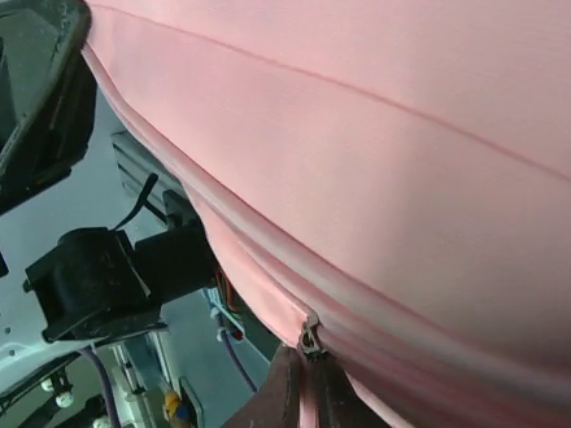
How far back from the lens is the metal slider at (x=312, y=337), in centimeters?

13.2cm.

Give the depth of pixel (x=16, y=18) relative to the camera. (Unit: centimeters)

18.3cm.

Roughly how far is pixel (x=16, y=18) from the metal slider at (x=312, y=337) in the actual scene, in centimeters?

15.0cm.

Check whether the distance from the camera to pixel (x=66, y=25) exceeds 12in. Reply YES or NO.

NO.

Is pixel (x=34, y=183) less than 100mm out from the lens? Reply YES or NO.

NO.

